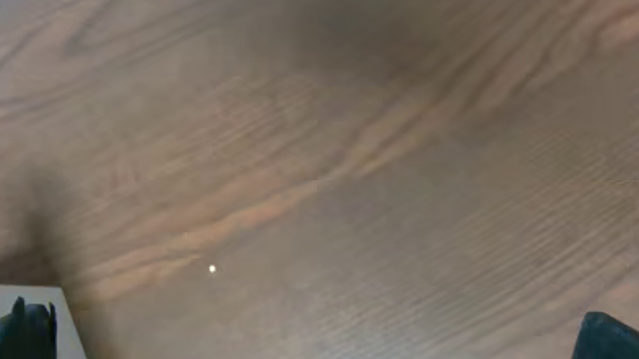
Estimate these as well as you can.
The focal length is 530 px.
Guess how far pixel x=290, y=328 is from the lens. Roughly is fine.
414 millimetres
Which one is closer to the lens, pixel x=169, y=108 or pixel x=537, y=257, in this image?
pixel x=537, y=257
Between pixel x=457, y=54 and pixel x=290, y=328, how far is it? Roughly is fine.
262 millimetres
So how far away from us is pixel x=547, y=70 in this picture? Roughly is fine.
425 millimetres
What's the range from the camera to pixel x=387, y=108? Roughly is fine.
441 millimetres
